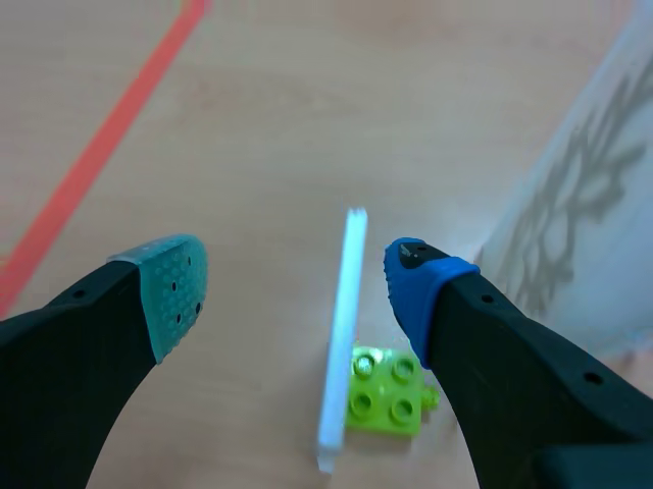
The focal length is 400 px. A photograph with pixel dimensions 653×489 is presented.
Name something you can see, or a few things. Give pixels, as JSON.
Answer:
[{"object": "small leaf card", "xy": [342, 345]}]

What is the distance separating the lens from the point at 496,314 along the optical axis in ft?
0.283

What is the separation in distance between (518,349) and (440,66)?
0.283 metres

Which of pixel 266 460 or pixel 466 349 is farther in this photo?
pixel 266 460

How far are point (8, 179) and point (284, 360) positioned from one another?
0.718 ft

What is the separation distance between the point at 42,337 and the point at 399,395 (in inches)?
5.43

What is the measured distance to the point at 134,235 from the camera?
9.13 inches

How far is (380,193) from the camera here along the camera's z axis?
0.805 ft

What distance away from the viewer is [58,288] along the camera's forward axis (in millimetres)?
215

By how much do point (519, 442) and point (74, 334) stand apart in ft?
0.308

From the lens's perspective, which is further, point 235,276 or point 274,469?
point 235,276

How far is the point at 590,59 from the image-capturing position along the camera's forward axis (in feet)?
1.020

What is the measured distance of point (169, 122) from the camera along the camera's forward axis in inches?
11.01

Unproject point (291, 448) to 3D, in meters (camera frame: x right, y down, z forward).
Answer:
(-0.018, 0.091, 0.174)

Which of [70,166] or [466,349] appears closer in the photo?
[466,349]

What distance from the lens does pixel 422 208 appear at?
239 millimetres

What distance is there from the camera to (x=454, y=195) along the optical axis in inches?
9.61

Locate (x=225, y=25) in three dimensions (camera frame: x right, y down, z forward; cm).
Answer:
(-9.2, -18.6, 33.9)
